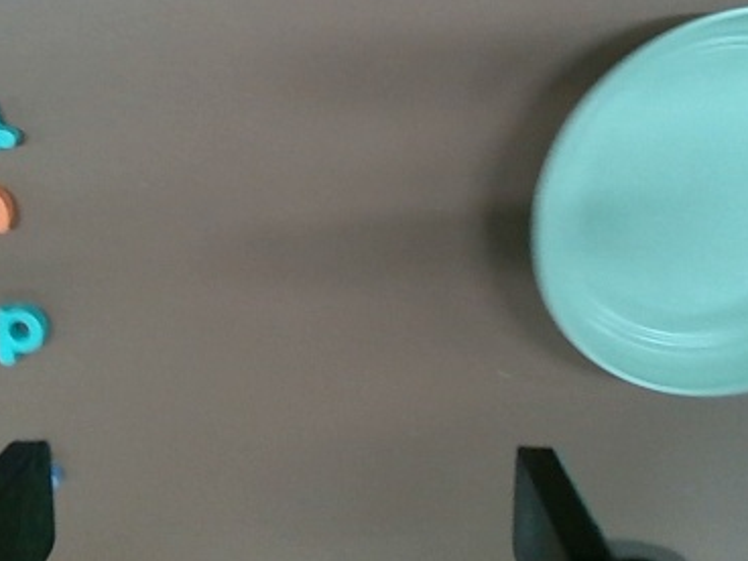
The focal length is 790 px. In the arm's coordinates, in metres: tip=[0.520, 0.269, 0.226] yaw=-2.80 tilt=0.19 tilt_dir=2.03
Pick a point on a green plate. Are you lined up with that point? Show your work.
Green plate: pixel (738, 198)
Spot straight below the gripper: (304, 160)
Error right in the picture ≈ 0.216 m
Error up in the picture ≈ -0.022 m
Picture right, in the arm's axes = (cos(yaw), sin(yaw)) = (cos(-2.80), sin(-2.80)) = (-0.942, -0.335)
Picture up, in the arm's axes = (-sin(yaw), cos(yaw)) = (0.335, -0.942)
Move = error right · picture right + error up · picture up = 0.216 · (-0.942, -0.335) + (-0.022) · (0.335, -0.942) = (-0.211, -0.052) m
Target = tip + move = (0.520, 0.269) + (-0.211, -0.052) = (0.309, 0.217) m
Length of the move = √((-0.211)² + (-0.052)²) = 0.217 m
Lined up (within 0.02 m)? 0.217 ≥ 0.02, so no
